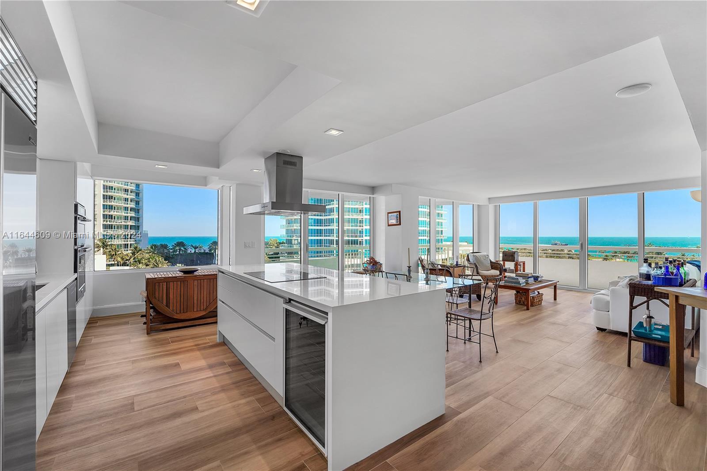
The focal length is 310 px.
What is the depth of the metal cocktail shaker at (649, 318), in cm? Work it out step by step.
Edges: (647, 308), (650, 331)
Actual size ≈ 22.8 cm
Apparent size = sqrt((650 - 647)^2 + (331 - 308)^2) = 23 px
Distance from the camera = focal length * actual size / apparent size = 310 * 22.8 / 23 = 307.3 cm
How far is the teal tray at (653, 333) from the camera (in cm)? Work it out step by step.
Edges: (632, 328), (669, 334)
Actual size ≈ 38.1 cm
Apparent size = sqrt((669 - 632)^2 + (334 - 328)^2) = 37 px
Distance from the camera = focal length * actual size / apparent size = 310 * 38.1 / 37 = 319.2 cm
